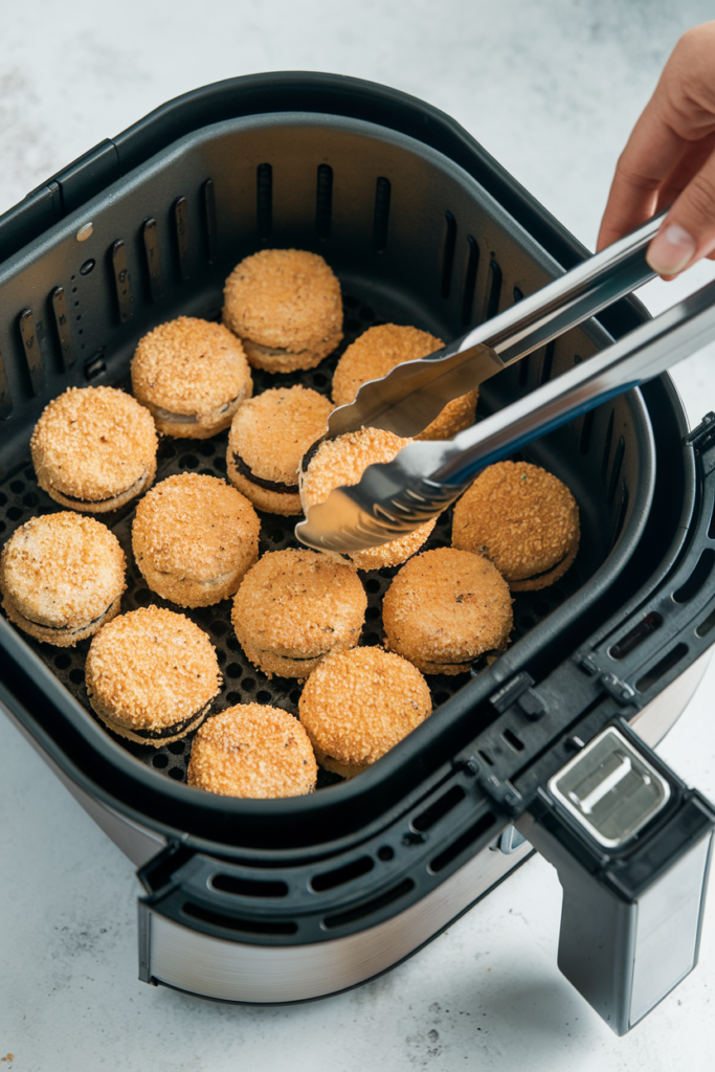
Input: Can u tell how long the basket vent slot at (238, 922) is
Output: 3.7 cm
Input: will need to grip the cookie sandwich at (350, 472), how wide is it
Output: 5.3 cm
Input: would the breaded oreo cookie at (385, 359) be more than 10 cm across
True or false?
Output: false
